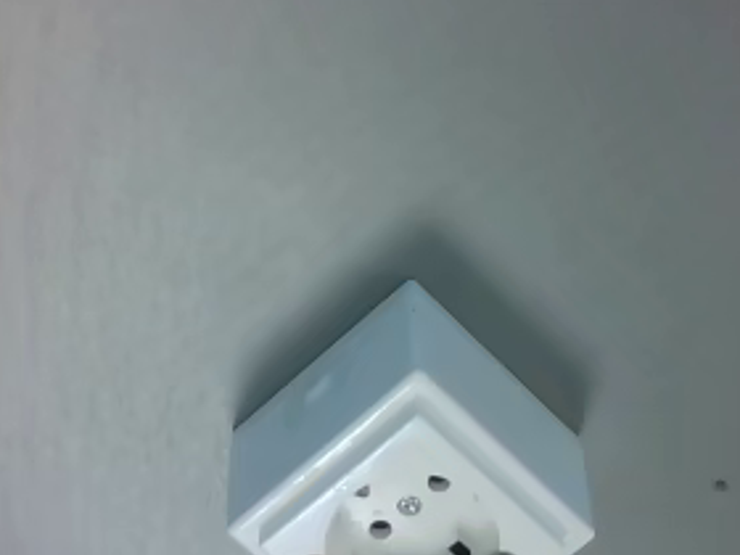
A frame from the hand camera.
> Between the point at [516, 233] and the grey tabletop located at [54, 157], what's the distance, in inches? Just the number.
4.2
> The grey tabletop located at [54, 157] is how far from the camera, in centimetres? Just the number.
36.9
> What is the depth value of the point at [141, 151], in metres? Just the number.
0.369
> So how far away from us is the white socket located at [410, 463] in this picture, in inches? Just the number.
13.9
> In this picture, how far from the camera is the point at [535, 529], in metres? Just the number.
0.358
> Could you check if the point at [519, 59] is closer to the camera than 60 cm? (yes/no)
Yes.
